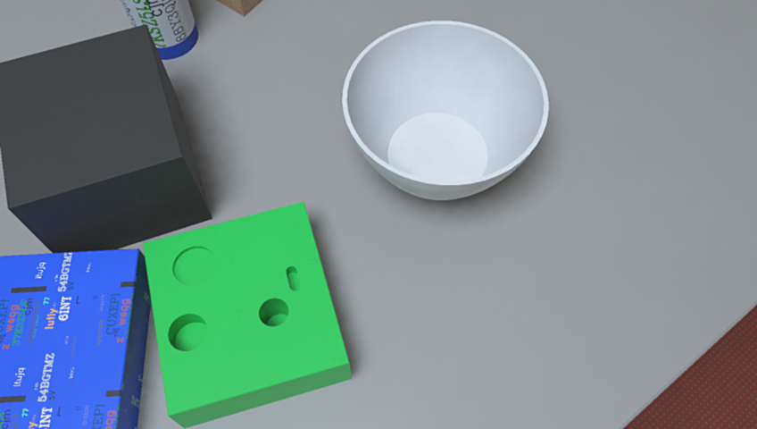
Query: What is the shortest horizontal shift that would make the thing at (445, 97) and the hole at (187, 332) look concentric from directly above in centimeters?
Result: 22.4 centimetres
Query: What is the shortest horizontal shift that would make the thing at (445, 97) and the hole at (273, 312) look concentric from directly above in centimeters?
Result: 17.9 centimetres
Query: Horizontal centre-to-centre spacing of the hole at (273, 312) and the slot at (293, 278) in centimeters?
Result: 2.5 centimetres
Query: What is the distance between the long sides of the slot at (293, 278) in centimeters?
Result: 0.7 centimetres
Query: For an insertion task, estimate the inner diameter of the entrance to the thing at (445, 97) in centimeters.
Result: 13.3 centimetres
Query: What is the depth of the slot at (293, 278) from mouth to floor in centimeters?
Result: 1.0 centimetres
